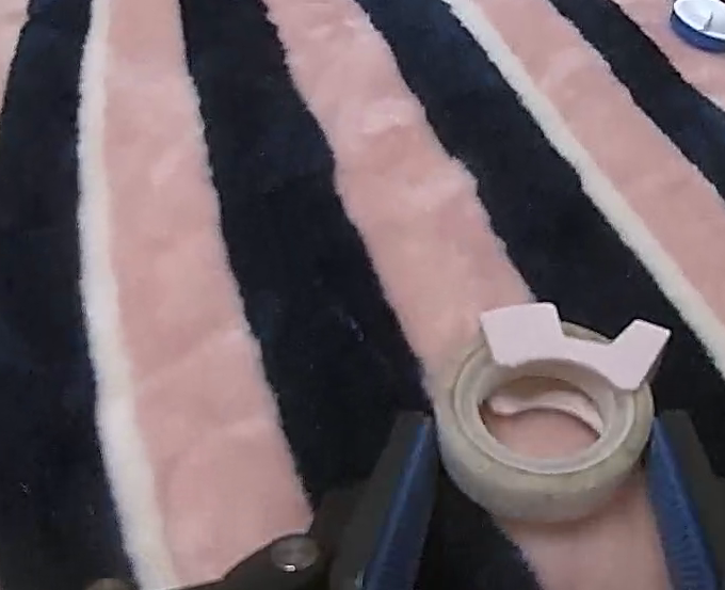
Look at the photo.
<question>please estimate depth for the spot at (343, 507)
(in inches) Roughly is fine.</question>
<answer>Estimated at 4 inches.</answer>
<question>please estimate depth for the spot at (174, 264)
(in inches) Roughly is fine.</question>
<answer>Estimated at 6 inches.</answer>
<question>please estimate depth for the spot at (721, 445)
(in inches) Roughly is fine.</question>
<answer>Estimated at 5 inches.</answer>
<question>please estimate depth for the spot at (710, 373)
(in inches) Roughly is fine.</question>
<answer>Estimated at 5 inches.</answer>
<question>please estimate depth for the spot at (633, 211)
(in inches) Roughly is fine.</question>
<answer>Estimated at 7 inches.</answer>
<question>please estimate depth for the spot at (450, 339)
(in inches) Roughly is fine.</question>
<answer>Estimated at 6 inches.</answer>
